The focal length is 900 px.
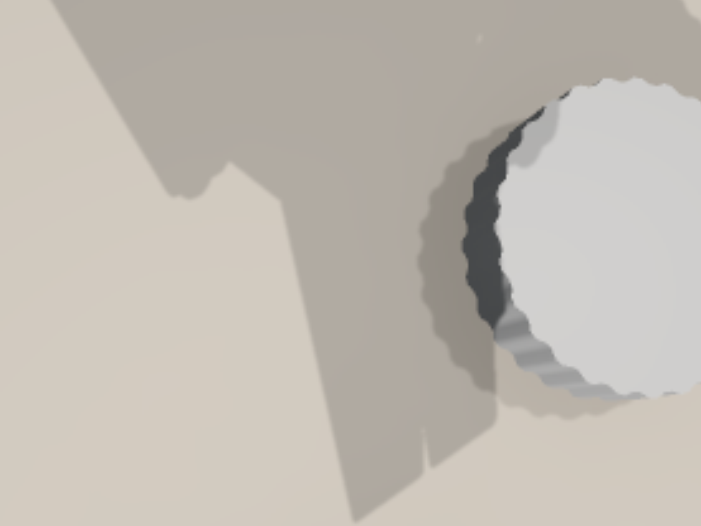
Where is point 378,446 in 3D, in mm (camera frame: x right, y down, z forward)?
(4, 24, 116)

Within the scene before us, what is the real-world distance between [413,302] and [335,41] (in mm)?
37

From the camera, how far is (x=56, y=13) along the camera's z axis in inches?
4.58

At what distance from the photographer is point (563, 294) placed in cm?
11.3

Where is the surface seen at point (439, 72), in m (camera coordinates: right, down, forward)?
(0.013, -0.026, 0.128)

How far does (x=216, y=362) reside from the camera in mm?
113

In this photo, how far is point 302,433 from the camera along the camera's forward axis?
11.4cm

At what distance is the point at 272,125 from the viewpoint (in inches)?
4.74

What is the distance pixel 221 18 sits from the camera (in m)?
0.12

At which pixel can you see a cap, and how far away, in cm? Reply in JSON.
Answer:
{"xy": [621, 244], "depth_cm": 11.6}

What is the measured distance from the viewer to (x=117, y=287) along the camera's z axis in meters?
0.11

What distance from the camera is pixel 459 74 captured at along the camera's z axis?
5.05 inches
